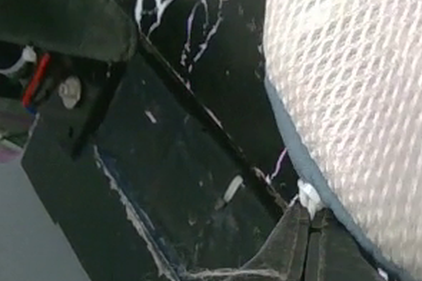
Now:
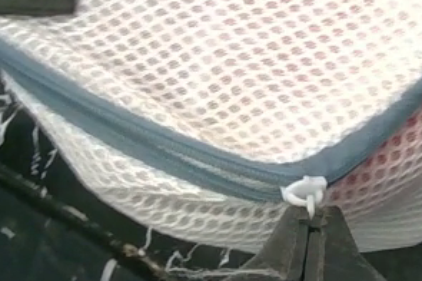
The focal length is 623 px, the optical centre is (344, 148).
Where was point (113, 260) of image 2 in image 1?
[240, 177]
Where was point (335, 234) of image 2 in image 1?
on the gripper
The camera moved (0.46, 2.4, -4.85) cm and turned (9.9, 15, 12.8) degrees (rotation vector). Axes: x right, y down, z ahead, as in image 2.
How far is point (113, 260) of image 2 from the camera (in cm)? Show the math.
Match in image 1: (240, 177)
Lens distortion: small
With the camera's turn undone = (240, 177) rotated by (-9.9, -15, -12.8) degrees = (79, 338)
Disparity in y = 338 - 260 = 78 px
Pixels from centre = 338 - 148 = 190 px
Depth = (focal length · move down - pixels from centre · move ahead) / disparity = (623 · 2.4 - 190 · (-4.85)) / 78 = (1495.2 - (-921.5)) / 78 = 2416.7 / 78 = 31.0 cm
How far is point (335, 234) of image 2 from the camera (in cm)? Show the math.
Match in image 1: it moves with the camera, so can't triangulate
Depth ≈ 12.1 cm
